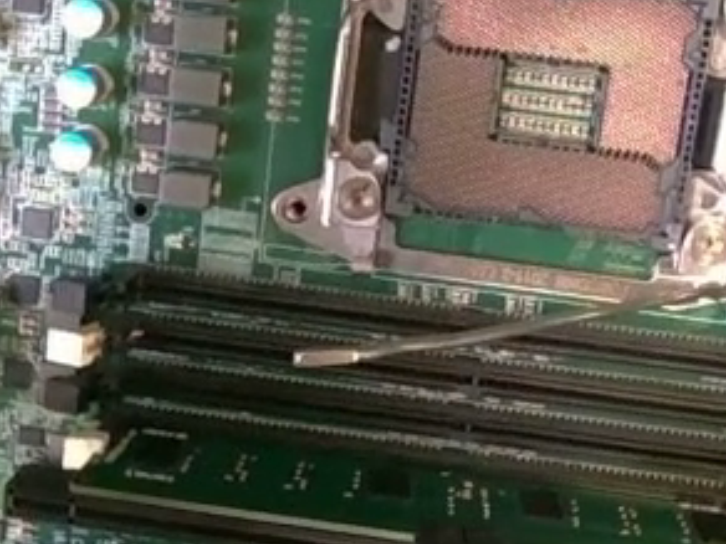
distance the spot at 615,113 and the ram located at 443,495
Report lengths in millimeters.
It's about 83 mm.
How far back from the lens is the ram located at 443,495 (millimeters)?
197 mm, roughly.
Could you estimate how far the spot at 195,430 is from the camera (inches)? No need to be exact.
Roughly 8 in from the viewpoint.
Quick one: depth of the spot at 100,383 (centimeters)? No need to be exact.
Its depth is about 20 cm.
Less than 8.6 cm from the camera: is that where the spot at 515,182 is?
No
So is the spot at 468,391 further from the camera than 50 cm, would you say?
No
